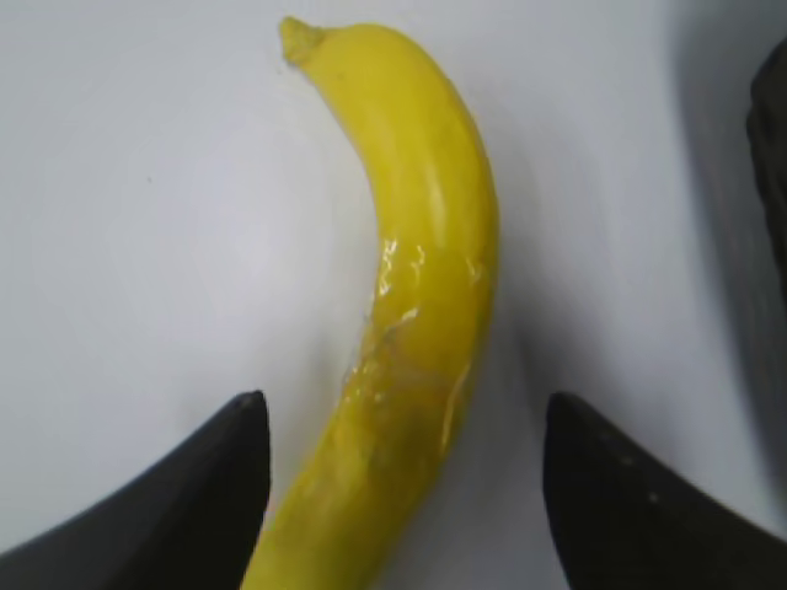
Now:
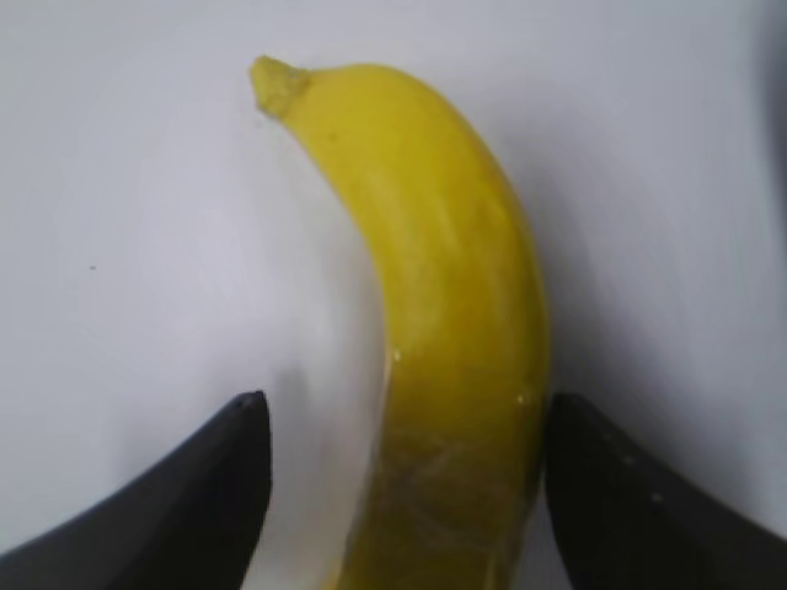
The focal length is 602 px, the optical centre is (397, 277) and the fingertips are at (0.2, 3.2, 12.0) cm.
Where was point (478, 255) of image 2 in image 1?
[446, 167]
